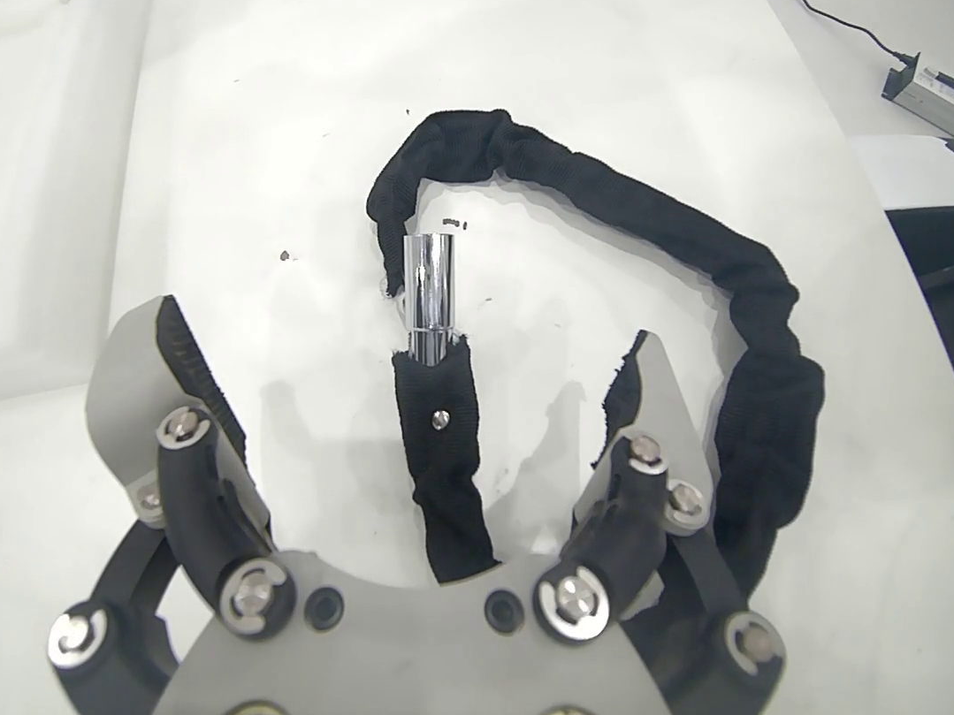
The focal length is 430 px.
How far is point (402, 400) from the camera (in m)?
0.157
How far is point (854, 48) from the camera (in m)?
1.030
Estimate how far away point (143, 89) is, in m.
0.259
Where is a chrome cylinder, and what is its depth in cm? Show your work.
Pixel: (427, 254)
Edge pixels: (428, 234), (430, 365)
Size in the image = √((430 - 428)² + (365 - 234)²) = 131 px
Real size ≈ 4.7 cm
Distance from the camera = focal length · real size / size in the image = 430 · 4.7 / 131 = 15.4 cm
